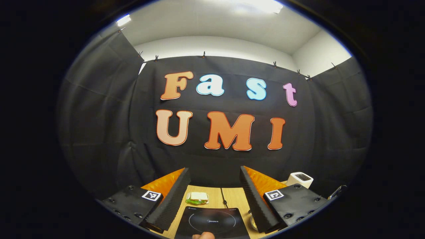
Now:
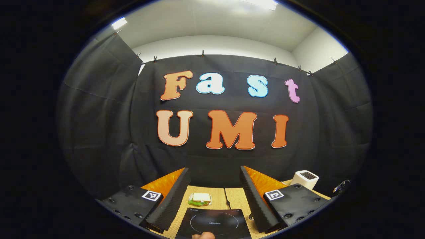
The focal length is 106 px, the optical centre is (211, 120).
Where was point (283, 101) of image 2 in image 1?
[280, 104]
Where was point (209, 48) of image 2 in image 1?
[210, 49]
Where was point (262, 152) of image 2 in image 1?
[258, 153]
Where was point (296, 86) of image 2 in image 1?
[294, 90]
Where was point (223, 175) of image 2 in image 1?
[220, 175]
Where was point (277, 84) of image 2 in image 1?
[275, 88]
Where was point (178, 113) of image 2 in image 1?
[178, 113]
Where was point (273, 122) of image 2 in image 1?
[270, 124]
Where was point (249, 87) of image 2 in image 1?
[248, 89]
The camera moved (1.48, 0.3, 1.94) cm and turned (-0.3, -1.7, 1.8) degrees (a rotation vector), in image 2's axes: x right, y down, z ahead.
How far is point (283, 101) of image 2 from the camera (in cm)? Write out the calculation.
In image 1: (280, 104)
Lens distortion: too large to triangulate
Depth by eye ≈ 76.4 cm
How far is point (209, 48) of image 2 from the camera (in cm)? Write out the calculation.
In image 1: (210, 49)
Lens distortion: too large to triangulate
Depth by eye ≈ 124.9 cm
